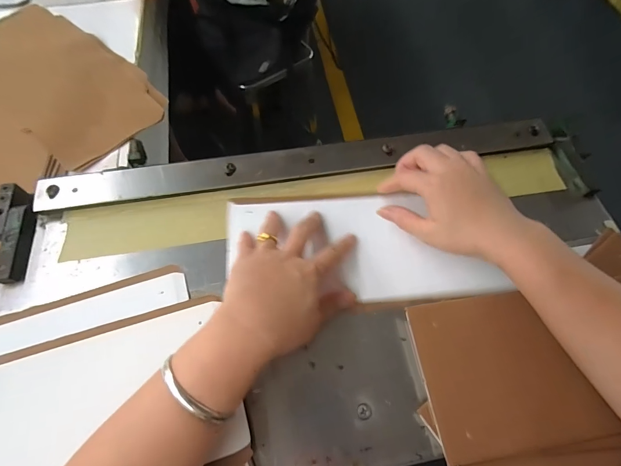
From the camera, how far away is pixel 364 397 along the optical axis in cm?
28.9

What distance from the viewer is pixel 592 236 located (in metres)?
0.369

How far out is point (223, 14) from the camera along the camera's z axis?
2.699 feet

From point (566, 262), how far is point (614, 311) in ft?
0.144

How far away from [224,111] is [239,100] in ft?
1.279

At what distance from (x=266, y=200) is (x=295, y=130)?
42.92 inches

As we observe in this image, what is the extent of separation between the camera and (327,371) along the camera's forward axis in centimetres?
29.7

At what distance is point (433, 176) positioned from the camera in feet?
0.989

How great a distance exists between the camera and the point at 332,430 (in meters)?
0.276

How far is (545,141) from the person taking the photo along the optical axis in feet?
1.339

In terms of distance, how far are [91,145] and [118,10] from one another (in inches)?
16.13

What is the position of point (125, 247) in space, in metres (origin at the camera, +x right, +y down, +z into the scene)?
(-0.193, 0.015, 0.349)

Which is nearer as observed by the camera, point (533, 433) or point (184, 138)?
point (533, 433)

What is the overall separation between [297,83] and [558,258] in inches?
47.01

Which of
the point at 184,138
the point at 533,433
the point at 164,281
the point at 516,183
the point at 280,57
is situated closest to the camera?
the point at 533,433

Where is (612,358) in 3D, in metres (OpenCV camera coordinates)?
(0.217, 0.090, 0.244)

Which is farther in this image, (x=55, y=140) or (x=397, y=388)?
(x=55, y=140)

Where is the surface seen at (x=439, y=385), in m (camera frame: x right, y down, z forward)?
(0.107, 0.126, 0.279)

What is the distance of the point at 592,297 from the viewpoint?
251 mm

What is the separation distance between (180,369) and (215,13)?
2.909 feet

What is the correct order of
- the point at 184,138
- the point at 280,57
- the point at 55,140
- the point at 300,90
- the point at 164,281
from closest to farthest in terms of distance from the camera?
the point at 164,281 → the point at 55,140 → the point at 280,57 → the point at 300,90 → the point at 184,138

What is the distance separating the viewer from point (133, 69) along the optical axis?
0.594 metres
